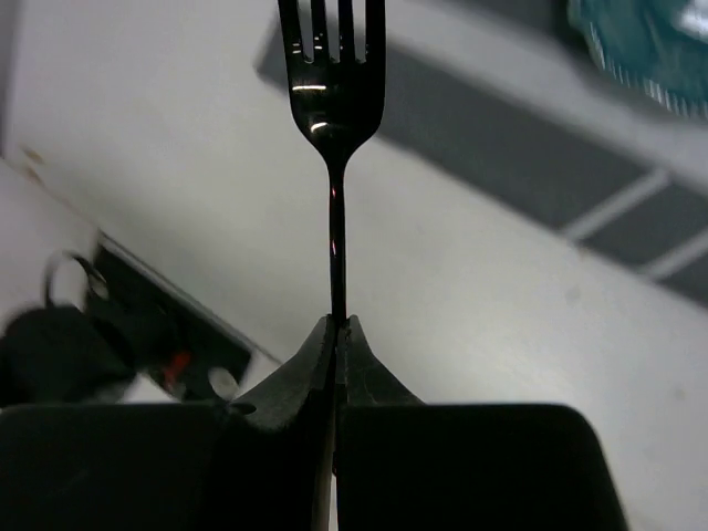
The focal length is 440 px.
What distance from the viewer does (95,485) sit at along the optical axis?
30mm

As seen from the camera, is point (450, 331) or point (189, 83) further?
point (189, 83)

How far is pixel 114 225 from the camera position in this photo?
0.422 metres

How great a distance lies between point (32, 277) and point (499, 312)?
0.496m

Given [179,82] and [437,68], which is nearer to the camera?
[437,68]

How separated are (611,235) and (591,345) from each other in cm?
7.5

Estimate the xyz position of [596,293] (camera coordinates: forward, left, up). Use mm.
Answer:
(281, -156, -16)

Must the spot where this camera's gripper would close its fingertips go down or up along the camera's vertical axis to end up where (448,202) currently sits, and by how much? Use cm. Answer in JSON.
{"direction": "up", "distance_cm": 6.5}

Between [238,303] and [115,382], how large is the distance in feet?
0.370

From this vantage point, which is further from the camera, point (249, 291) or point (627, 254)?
point (249, 291)

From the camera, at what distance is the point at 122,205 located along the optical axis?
412 millimetres

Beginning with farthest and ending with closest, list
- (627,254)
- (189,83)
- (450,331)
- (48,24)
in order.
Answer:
(48,24) > (189,83) > (450,331) > (627,254)

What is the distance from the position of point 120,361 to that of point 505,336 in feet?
0.931

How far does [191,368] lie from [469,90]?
345 mm

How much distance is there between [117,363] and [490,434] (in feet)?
1.150

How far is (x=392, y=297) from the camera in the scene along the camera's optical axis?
33.4 cm

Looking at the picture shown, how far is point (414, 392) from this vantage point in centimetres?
34.5

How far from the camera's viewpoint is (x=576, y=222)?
0.894 ft

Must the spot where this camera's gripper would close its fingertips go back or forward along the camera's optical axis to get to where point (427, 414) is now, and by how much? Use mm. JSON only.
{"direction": "back", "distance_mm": 116}

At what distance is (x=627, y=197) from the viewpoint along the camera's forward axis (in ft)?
0.850

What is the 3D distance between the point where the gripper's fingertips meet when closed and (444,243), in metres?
0.178

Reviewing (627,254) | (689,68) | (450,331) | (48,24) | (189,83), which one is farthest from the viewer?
(48,24)

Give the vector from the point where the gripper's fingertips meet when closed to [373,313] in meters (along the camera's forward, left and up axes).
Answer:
(0.193, -0.019, -0.016)

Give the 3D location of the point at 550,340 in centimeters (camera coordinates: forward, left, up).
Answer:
(29.8, -13.3, -4.9)

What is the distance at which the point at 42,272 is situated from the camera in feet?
1.561

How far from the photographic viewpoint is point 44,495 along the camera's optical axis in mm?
30

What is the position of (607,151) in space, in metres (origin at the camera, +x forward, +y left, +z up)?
(0.258, -0.150, 0.070)
